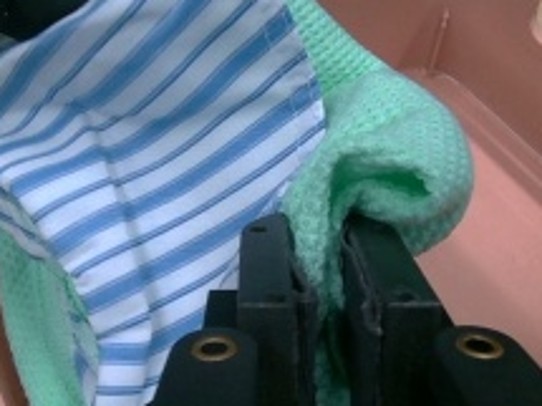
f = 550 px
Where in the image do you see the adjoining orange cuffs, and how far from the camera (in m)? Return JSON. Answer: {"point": null, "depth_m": null}
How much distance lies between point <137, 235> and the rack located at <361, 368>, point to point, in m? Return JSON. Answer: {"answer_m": null}
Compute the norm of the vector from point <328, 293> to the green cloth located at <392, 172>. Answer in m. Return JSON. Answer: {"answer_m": 0.024}
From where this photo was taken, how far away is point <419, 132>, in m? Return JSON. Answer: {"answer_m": 0.098}
